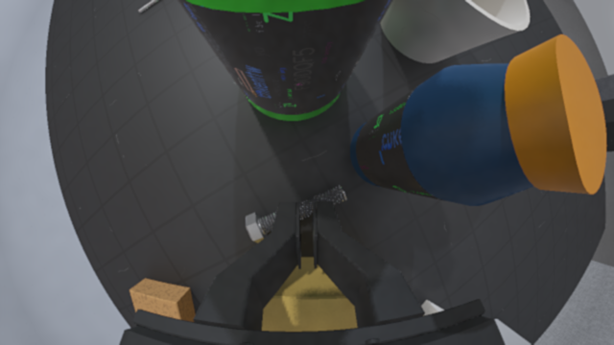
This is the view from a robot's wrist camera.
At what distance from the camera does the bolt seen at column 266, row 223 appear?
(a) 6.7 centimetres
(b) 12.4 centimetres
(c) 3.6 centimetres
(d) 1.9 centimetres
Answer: b
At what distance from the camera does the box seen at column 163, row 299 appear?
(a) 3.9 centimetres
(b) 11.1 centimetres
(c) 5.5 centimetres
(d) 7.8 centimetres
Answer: b
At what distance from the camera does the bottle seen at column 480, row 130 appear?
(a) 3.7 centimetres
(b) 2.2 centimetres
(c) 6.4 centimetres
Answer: a
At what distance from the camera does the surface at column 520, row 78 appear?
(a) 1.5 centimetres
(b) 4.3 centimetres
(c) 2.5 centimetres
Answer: c
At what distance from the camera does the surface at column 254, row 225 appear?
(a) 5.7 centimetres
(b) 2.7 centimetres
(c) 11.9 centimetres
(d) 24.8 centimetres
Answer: c
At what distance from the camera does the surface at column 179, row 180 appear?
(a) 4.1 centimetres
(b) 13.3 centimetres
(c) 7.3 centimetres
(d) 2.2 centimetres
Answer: b
